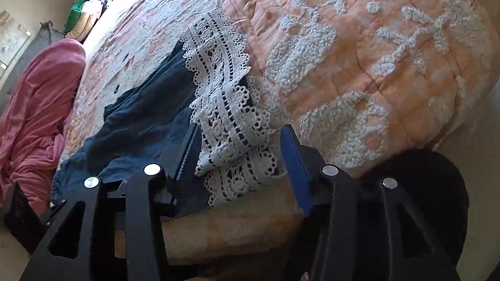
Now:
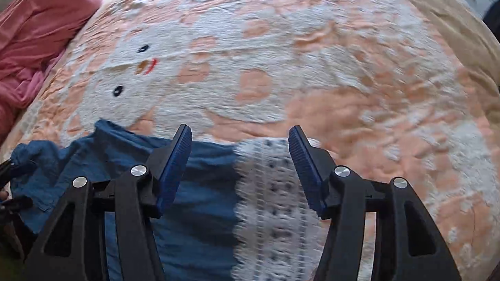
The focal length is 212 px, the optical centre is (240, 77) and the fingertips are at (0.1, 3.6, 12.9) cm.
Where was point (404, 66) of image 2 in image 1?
out of view
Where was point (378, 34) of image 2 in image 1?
out of view
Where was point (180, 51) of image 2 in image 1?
[147, 39]
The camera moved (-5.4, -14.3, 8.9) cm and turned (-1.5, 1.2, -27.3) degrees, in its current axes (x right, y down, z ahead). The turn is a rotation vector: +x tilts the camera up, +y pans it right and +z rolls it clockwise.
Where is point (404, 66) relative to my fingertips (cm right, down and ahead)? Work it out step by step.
Same point in image 1: out of view, so can't triangulate
Depth by eye ≈ 20.6 cm
Right of the camera ≈ 20.6 cm
Down from the camera ≈ -1.4 cm
From the fingertips = (right, down, depth) - fingertips = (20.6, -1.4, 20.6) - (0.1, 3.6, 12.9) = (20.5, -5.0, 7.7) cm
Is that point where the fingertips would close? no
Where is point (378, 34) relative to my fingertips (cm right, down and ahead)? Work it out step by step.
Same point in image 1: out of view, so can't triangulate
Depth by eye ≈ 25.0 cm
Right of the camera ≈ 19.7 cm
Down from the camera ≈ -6.0 cm
From the fingertips = (right, down, depth) - fingertips = (19.7, -6.0, 25.0) - (0.1, 3.6, 12.9) = (19.6, -9.6, 12.1) cm
Is that point where the fingertips would close? no
